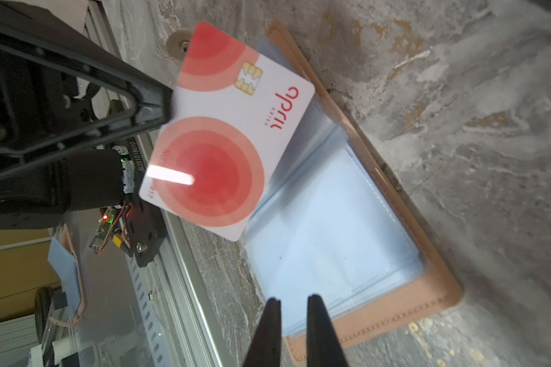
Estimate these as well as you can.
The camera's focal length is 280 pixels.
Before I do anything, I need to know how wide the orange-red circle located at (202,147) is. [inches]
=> 1.9 in
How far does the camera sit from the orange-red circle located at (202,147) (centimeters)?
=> 11.8 cm
